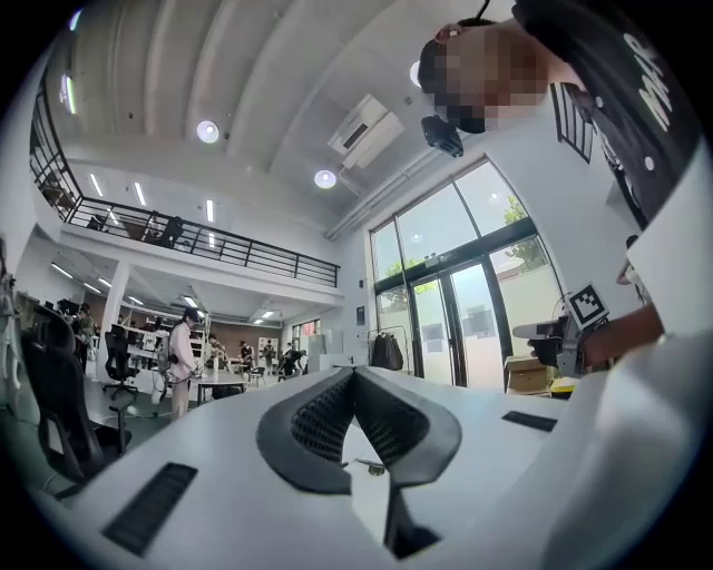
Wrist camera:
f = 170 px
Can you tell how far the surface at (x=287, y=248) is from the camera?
around 14.8 feet
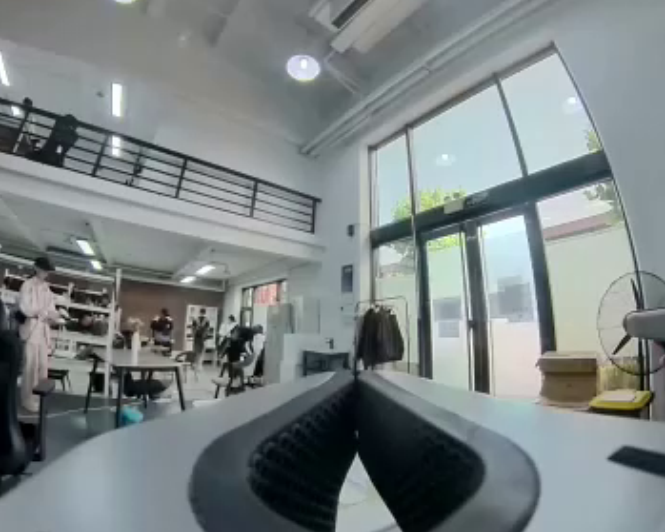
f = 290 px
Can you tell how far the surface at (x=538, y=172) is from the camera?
around 8.9 feet
